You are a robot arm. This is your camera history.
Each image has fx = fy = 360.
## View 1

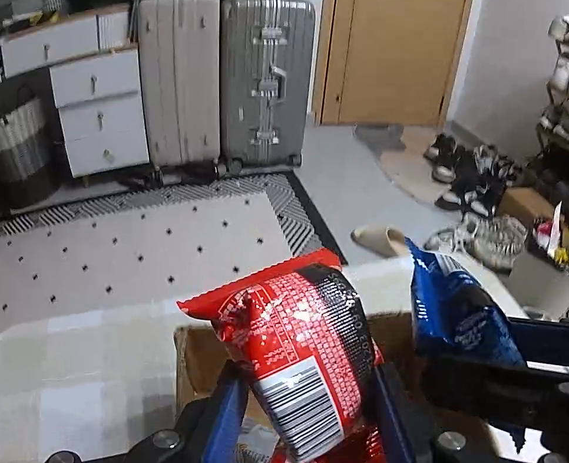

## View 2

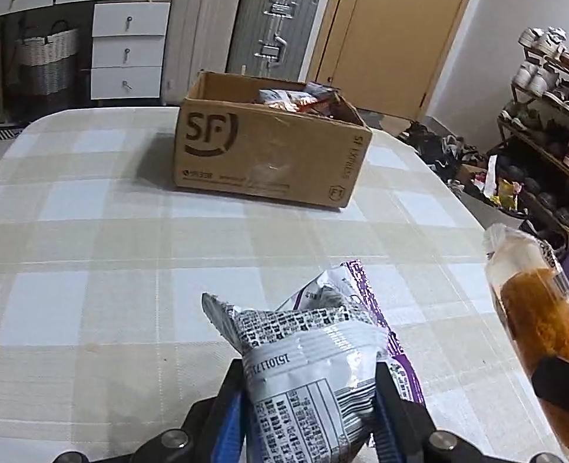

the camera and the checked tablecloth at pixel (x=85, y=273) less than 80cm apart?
yes

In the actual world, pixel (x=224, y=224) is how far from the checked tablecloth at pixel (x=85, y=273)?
16.3cm

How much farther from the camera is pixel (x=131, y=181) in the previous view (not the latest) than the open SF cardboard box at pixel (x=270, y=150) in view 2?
126.2cm

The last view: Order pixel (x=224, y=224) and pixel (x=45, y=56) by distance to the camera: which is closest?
pixel (x=224, y=224)

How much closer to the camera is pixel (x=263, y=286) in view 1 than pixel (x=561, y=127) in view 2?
144.6cm

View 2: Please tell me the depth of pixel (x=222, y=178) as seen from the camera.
42.7cm

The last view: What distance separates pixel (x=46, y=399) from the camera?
20.1cm

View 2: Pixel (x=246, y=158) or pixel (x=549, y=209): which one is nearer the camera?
pixel (x=246, y=158)

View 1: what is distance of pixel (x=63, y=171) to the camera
158.6cm

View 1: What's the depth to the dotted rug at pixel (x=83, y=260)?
127.8cm

